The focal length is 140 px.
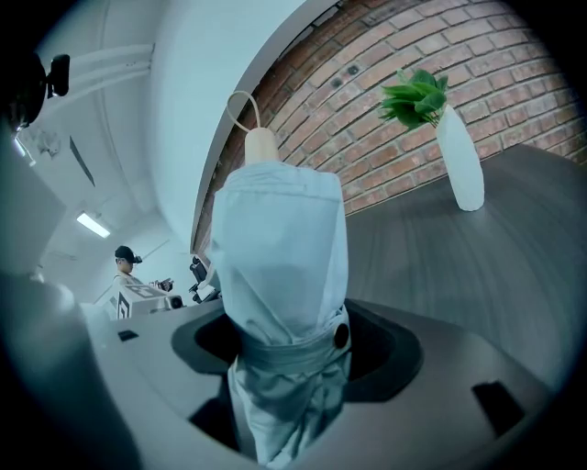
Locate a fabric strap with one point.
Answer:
(284,353)

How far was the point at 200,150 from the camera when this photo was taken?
2.162 ft

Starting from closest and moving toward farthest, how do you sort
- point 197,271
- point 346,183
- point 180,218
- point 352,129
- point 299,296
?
point 299,296
point 352,129
point 346,183
point 180,218
point 197,271

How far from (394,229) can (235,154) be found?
86.2 centimetres

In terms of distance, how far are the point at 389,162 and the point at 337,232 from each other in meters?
0.500

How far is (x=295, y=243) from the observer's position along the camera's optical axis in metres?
0.061

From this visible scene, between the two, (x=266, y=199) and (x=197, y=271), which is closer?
(x=266, y=199)

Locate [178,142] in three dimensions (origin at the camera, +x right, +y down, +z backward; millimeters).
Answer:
(-863, -666, -754)

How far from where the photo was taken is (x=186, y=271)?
124.68 inches

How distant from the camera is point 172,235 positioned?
3082 millimetres

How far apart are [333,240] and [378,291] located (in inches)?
8.65

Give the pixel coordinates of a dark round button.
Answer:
(341, 338)

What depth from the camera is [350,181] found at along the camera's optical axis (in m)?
0.499

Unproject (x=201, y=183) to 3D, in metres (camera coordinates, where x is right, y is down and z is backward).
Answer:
(-0.666, -0.349, -0.868)

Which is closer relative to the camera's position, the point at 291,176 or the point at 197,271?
the point at 291,176

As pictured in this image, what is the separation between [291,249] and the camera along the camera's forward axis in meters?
0.061

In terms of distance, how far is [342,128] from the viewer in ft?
1.329

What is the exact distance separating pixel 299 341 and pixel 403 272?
246 millimetres

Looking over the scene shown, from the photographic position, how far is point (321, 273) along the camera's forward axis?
6.5 cm
